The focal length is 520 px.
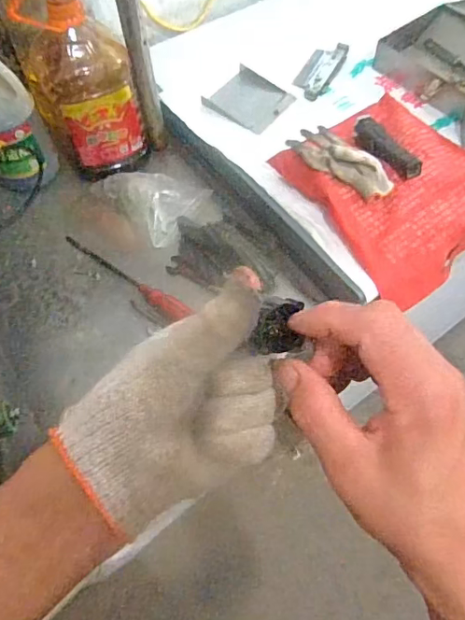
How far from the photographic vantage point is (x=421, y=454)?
0.24m

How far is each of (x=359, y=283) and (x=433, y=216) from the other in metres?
0.17

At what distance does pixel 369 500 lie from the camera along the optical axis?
0.817 ft

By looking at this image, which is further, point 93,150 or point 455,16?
point 455,16

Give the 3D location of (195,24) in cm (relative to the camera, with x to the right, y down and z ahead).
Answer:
(-8.3, -63.8, 113.2)

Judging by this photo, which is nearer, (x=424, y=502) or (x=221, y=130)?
(x=424, y=502)

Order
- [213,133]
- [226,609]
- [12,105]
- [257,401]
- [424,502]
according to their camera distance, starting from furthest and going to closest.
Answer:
[226,609]
[213,133]
[12,105]
[257,401]
[424,502]

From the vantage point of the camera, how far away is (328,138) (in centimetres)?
84.5

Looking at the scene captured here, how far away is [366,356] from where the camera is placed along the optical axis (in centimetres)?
24.2

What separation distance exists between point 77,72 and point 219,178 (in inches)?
11.16

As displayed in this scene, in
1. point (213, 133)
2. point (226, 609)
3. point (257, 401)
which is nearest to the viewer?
point (257, 401)

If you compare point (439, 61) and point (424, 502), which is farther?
point (439, 61)

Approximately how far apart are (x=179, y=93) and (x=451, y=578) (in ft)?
2.99

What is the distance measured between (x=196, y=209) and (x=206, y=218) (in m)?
0.06

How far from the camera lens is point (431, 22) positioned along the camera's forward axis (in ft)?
3.34

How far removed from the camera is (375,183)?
2.611 feet

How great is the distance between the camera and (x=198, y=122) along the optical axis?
0.94 meters

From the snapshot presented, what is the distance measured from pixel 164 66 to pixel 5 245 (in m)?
0.47

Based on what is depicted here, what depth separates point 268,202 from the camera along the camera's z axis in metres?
0.87

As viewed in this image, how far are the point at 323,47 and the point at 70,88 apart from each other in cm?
53.0

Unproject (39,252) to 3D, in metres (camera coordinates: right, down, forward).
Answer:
(-0.313, -0.096, 0.872)

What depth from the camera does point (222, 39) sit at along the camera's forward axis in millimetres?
1085

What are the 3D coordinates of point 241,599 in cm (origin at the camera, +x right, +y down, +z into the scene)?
(2.4, 66.2, 126.4)
